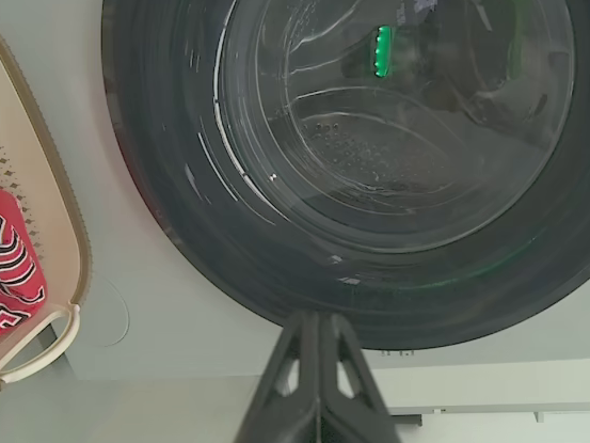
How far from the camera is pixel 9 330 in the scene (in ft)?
1.354

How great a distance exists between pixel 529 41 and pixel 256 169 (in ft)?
0.797

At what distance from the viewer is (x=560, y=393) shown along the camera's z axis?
102.7 cm

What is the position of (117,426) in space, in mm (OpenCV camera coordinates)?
(-236, 275, 688)

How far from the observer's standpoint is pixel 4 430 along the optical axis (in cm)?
51.2

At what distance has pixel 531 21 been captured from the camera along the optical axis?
40.1cm

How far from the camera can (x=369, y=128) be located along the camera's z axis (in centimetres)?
46.3

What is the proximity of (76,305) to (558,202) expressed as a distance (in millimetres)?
415

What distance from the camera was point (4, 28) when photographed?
0.442 metres

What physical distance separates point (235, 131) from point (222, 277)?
12.7 centimetres

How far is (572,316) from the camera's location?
0.489 m

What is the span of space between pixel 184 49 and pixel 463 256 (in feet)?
0.933

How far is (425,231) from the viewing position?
470mm

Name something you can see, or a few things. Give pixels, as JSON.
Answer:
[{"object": "glass", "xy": [395, 70]}]

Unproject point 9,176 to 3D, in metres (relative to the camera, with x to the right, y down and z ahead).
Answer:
(-0.235, -0.036, 0.448)
